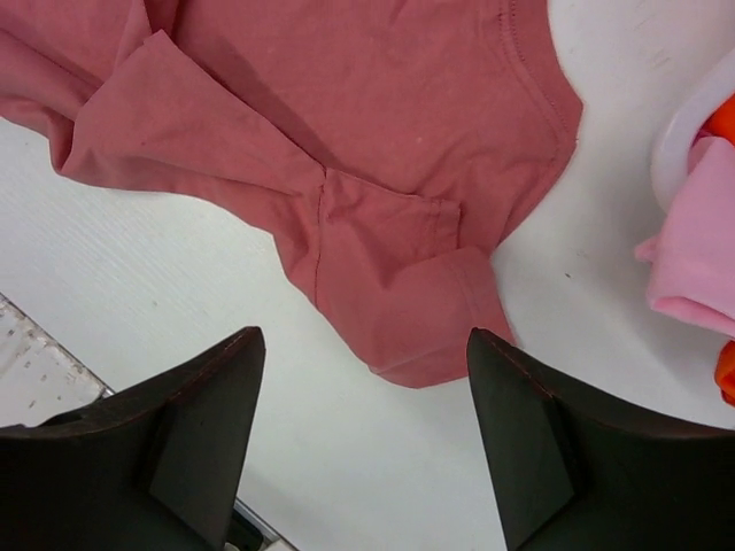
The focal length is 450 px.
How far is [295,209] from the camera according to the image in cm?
29.9

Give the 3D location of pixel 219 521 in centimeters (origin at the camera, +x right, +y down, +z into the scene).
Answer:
(-3.4, 5.9, 10.6)

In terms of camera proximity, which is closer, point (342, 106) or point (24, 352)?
point (342, 106)

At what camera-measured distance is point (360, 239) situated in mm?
287

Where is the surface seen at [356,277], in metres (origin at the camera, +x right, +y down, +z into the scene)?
(-0.004, 0.002, 0.284)

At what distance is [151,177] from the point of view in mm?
308

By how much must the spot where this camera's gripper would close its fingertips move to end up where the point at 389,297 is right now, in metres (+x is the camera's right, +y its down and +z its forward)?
(0.016, -0.006, 0.128)

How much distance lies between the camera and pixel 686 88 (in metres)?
0.272

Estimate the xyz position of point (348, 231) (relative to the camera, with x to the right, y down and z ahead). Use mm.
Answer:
(-9, -27, 288)

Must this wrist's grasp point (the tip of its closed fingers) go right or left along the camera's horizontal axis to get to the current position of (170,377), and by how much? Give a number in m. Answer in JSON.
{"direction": "left", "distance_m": 0.043}

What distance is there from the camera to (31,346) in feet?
1.240

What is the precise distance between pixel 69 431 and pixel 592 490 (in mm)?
76

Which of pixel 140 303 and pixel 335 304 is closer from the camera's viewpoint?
pixel 335 304

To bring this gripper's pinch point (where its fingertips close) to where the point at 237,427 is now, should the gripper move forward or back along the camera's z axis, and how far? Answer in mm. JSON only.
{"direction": "back", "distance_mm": 30}

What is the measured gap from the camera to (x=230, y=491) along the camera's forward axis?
0.113 metres

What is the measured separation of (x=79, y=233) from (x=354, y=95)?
235 mm

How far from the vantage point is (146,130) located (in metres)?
0.269

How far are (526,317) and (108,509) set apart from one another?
303 millimetres

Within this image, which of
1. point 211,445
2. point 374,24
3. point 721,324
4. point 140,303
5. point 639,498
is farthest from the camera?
point 140,303

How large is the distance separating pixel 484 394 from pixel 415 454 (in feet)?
0.876

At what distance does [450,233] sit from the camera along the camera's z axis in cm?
30.6

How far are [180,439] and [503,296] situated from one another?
273 mm

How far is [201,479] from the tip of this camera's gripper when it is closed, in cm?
6.8

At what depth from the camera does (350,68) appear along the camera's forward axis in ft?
0.945

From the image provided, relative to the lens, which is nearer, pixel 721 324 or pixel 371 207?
pixel 721 324

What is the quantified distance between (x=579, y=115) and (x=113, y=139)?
0.286 m

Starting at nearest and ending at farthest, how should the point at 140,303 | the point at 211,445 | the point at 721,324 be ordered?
the point at 211,445 → the point at 721,324 → the point at 140,303
